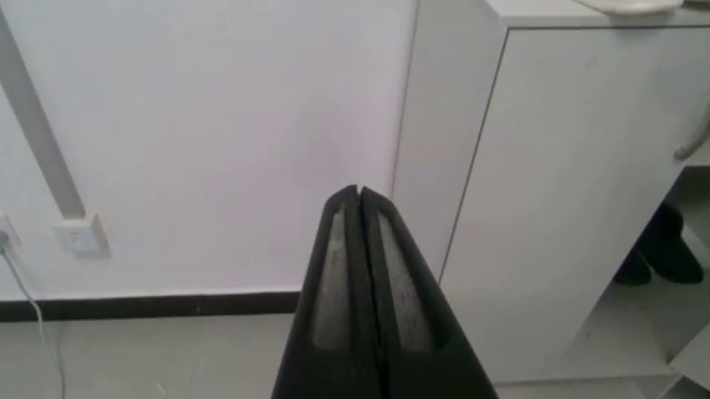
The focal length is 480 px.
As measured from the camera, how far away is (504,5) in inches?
14.59

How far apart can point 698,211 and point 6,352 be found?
3.805ft

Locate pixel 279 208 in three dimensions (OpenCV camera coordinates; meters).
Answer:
(-0.124, 0.015, 0.760)

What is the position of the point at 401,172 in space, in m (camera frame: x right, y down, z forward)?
(0.062, -0.037, 0.692)

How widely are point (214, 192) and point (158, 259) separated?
185 millimetres

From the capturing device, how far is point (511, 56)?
375 millimetres

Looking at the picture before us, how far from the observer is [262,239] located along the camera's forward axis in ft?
2.618

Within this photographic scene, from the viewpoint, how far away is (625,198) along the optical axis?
1.644ft

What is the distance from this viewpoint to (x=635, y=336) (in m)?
0.813

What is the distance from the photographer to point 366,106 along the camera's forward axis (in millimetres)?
668

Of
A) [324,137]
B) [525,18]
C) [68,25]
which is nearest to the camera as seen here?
[525,18]

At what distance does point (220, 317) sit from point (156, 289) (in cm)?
13.0

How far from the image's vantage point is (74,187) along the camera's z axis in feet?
2.237

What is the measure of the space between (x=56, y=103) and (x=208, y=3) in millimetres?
245

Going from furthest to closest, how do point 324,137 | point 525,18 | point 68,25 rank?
point 324,137 > point 68,25 > point 525,18

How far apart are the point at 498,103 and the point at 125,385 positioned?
75.9 cm

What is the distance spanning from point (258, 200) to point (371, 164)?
0.609 feet

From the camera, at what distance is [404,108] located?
662 millimetres

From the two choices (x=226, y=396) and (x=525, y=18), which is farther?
(x=226, y=396)

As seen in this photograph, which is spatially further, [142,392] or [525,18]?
[142,392]

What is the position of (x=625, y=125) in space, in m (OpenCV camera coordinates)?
(0.235, -0.064, 0.440)

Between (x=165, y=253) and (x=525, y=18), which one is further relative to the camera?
(x=165, y=253)

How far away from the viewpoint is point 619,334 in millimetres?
814
